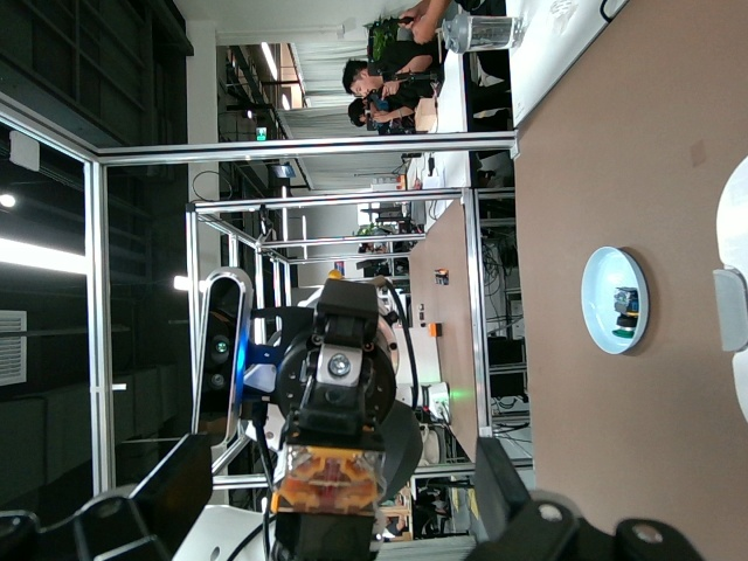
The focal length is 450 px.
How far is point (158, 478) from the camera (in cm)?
12.0
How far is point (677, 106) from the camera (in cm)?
61.9
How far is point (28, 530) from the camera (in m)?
0.10
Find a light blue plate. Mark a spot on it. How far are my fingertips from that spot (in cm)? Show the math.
Where the fingertips would meet: at (347, 447), depth: about 16.4 cm
Light blue plate: at (611, 269), depth: about 78.8 cm
Ahead = object depth - fingertip depth = 78.8 - 16.4 = 62.4 cm
Right of the fingertips: about 42.2 cm
Down from the fingertips: about -8.3 cm
Distance = sqrt(ahead^2 + right^2 + down^2) = sqrt(62.4^2 + 42.2^2 + (-8.3)^2) = 75.8 cm
